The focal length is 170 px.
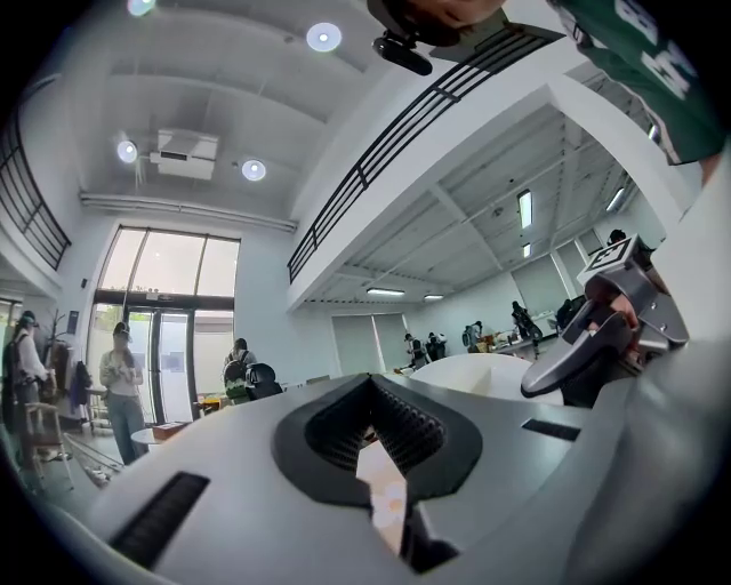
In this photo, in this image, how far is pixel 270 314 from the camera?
3468 mm

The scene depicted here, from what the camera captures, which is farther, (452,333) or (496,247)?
(452,333)

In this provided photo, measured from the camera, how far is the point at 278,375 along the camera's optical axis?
3068 mm

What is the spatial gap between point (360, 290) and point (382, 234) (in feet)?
5.980

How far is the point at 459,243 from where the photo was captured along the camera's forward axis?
120.14 inches

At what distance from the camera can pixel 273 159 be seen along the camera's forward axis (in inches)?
122.13

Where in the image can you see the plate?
[480,373]

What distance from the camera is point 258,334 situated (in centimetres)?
316.4

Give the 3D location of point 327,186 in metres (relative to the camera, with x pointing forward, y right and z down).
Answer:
(3.152, -0.830, -2.135)

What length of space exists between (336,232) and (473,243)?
8.914 ft

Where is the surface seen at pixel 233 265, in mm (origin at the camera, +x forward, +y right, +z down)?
(3480, -3200, -613)

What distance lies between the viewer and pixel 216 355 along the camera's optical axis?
105.12 inches

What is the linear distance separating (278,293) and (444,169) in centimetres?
390.1

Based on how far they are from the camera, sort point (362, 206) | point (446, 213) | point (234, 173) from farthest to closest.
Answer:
point (234, 173), point (446, 213), point (362, 206)

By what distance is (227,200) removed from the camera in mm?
3184

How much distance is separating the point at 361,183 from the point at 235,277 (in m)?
3.284

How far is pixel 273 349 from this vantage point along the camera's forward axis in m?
3.237

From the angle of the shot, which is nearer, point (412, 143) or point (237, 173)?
point (412, 143)
